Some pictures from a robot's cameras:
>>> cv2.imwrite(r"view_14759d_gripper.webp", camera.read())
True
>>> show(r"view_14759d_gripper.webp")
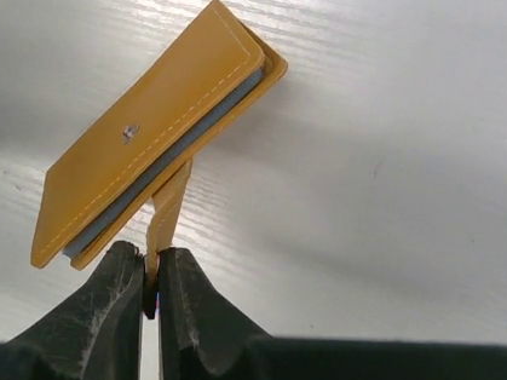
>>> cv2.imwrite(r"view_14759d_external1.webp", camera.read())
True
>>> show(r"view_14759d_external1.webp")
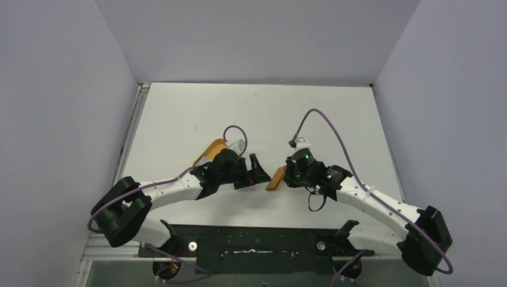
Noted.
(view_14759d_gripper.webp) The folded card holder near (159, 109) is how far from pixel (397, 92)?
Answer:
10.3 centimetres
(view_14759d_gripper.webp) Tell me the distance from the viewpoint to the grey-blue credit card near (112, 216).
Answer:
16.5 centimetres
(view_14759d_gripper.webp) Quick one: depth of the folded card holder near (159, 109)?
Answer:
17.0 centimetres
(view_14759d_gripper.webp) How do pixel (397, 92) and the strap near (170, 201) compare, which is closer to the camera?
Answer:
The strap near (170, 201)
